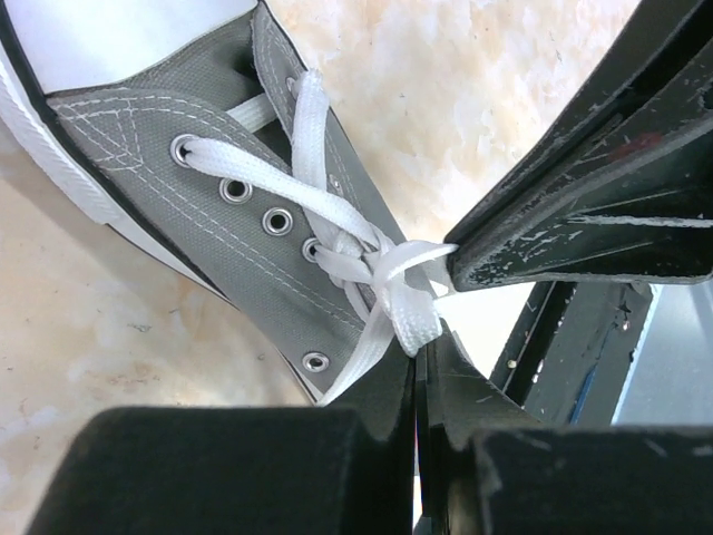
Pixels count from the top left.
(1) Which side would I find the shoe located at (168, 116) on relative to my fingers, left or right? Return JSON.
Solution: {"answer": "left"}
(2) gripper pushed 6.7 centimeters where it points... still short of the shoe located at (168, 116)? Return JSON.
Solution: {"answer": false}
